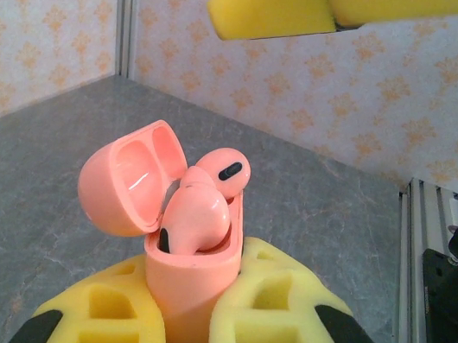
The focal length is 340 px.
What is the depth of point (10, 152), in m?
0.563
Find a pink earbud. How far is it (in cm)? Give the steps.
Location: (195, 222)
Opposite edges: (177, 191), (228, 211)
Apparent span = sqrt((228 - 177)^2 + (211 - 191)^2) = 55 px
Real span ≈ 1.2 cm
Distance = focal length * real span / apparent span = 340 * 1.2 / 55 = 7.4 cm
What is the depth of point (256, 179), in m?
0.596
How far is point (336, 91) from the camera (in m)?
0.686
